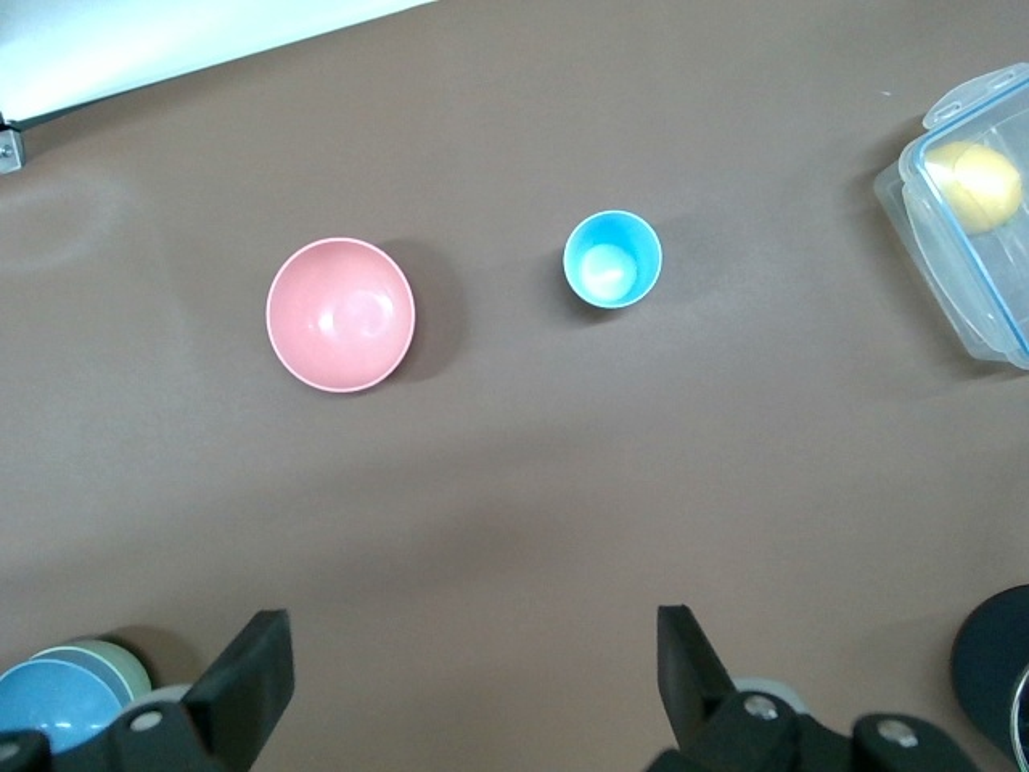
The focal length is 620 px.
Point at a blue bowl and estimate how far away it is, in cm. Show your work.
Location: (613, 250)
Endpoints: (565, 259), (661, 259)
Span in pixels = 661 - 565 = 96 px
Real span: about 8.2 cm
Distance = focal length * real span / span in pixels = 620 * 8.2 / 96 = 53.0 cm
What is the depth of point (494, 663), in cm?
60.2
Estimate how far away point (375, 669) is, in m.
0.615
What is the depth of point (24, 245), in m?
0.633
